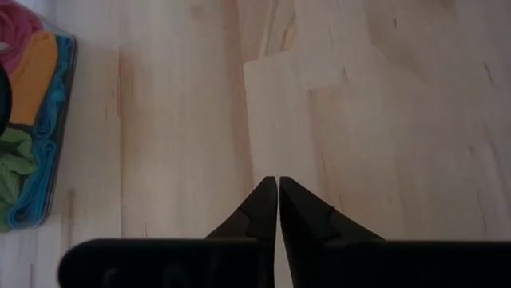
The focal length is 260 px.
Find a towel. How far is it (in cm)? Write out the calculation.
Location: (30, 76)
Edge pixels: (12, 122), (48, 31)
Size in the image = sqrt((48 - 12)^2 + (122 - 31)^2) = 98 px
True size ≈ 9.7 cm
Distance = focal length * true size / size in the image = 260 * 9.7 / 98 = 25.7 cm
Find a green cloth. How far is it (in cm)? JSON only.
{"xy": [18, 166], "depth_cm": 25.6}
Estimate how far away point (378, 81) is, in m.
0.164
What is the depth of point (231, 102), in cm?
20.5
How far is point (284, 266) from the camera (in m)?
0.174
